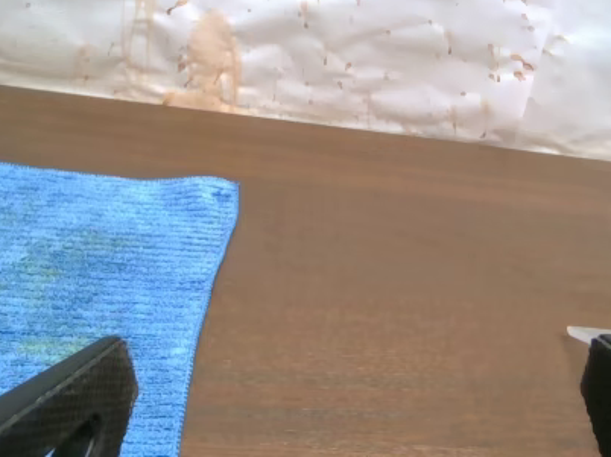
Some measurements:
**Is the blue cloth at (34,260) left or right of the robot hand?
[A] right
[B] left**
[B]

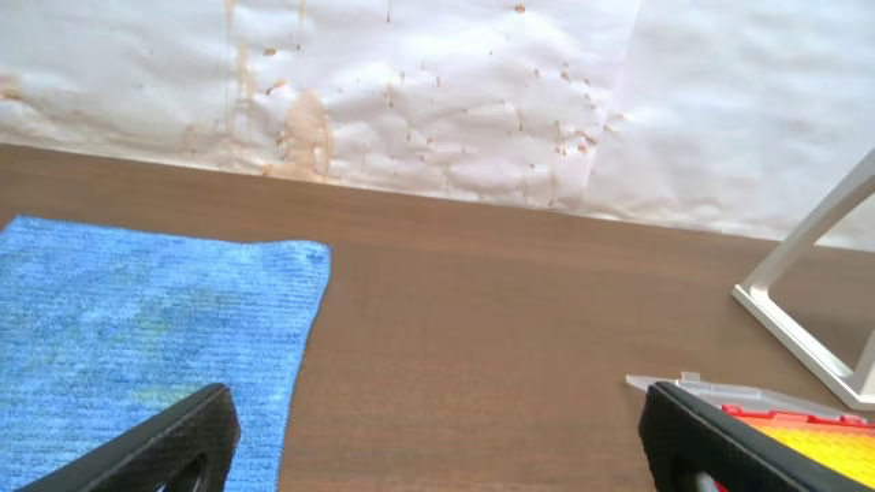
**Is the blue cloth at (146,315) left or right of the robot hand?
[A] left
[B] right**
[A]

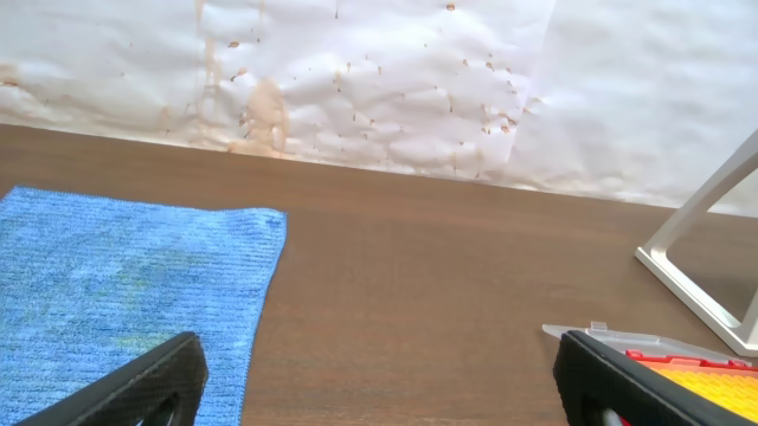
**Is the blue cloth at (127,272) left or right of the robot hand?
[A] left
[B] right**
[A]

